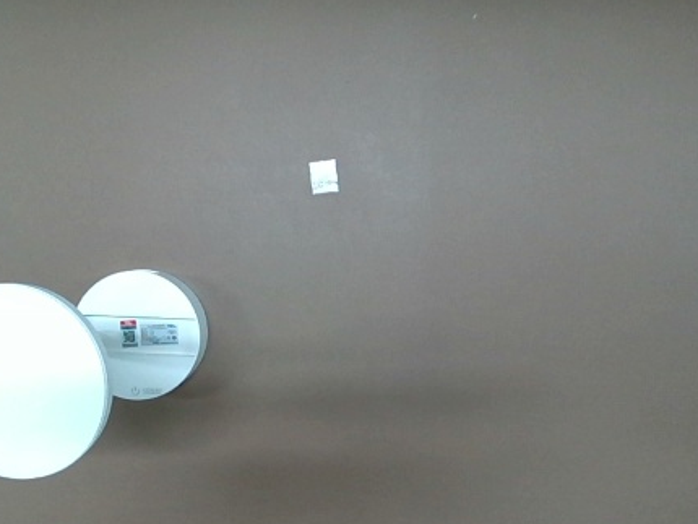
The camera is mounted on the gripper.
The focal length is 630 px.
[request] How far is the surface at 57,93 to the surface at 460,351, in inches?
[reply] Approx. 17.4 in
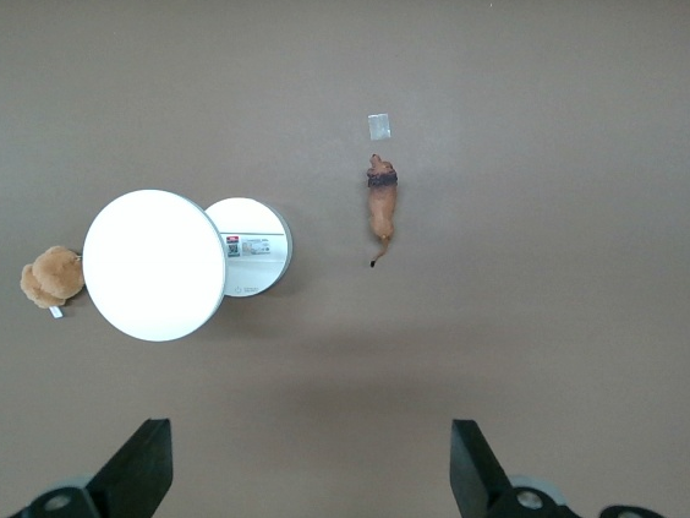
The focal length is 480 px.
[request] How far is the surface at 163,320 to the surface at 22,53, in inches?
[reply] Approx. 18.1 in
